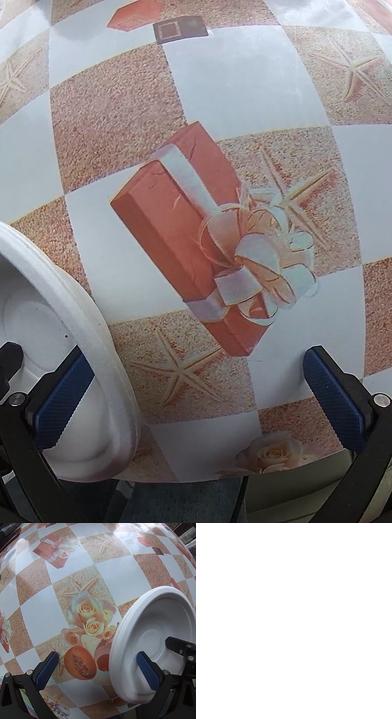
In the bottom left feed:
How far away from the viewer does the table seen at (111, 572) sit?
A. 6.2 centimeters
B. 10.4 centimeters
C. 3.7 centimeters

B.

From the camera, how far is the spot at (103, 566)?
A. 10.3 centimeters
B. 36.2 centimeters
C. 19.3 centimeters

A.

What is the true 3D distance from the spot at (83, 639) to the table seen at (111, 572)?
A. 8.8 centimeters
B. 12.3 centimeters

A.

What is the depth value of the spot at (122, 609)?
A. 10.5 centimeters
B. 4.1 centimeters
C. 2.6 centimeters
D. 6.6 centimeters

A.

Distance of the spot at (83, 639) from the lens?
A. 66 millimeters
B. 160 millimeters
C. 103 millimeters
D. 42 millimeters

C.

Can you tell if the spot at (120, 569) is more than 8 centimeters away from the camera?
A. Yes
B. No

A.

